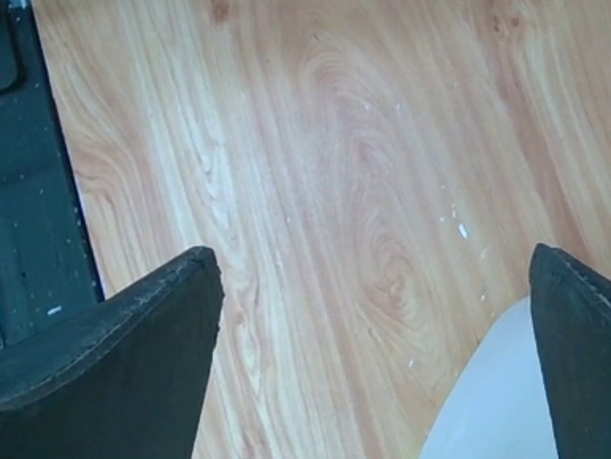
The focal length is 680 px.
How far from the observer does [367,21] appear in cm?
39.8

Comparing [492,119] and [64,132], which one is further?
[64,132]

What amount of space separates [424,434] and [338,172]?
0.505ft

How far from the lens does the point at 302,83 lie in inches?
15.87

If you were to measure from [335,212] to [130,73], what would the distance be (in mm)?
154

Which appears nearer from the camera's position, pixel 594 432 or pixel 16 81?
pixel 594 432

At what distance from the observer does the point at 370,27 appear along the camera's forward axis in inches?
15.64

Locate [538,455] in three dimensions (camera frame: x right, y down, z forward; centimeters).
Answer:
(12.7, 12.2, 36.4)

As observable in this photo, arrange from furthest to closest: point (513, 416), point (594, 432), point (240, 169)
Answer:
point (240, 169) → point (513, 416) → point (594, 432)

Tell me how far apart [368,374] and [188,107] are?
190 mm

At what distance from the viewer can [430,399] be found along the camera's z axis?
377 mm

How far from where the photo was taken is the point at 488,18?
0.384 metres

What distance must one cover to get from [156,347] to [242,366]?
0.293 metres

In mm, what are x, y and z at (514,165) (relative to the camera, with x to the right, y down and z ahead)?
(120, -36, 376)

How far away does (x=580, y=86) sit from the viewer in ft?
1.216

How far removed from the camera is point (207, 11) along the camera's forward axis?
1.371ft

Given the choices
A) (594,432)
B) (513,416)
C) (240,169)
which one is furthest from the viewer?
(240,169)

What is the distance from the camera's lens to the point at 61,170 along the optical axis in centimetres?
42.7

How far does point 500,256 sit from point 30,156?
0.288 m

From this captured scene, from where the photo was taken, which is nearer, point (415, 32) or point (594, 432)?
point (594, 432)

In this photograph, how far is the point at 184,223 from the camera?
412 mm

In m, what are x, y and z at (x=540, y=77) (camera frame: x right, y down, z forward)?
(0.136, -0.088, 0.376)

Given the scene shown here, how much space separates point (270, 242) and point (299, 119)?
0.074m
